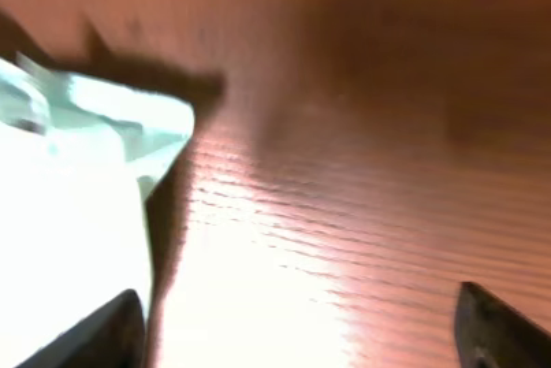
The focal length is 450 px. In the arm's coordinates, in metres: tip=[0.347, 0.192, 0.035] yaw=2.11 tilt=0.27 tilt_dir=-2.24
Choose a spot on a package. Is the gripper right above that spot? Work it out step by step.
Package: pixel (41, 147)
Spot straight below the gripper: (306, 246)
Offset right in the picture: about -0.076 m
Offset up in the picture: about 0.033 m
Picture right, in the arm's axes = (cos(yaw), sin(yaw)) = (cos(2.11), sin(2.11)) = (-0.513, 0.858)
Picture up, in the arm's axes = (-sin(yaw), cos(yaw)) = (-0.858, -0.513)
Move = offset right * picture right + offset up * picture up = -0.076 * (-0.513, 0.858) + 0.033 * (-0.858, -0.513) = (0.011, -0.082) m
Goal = tip + move = (0.347, 0.192) + (0.011, -0.082) = (0.358, 0.110) m
Length of the move = sqrt(0.011^2 + (-0.082)^2) = 0.083 m
Lined up (within 0.02 m)? 0.083 >= 0.02, so no
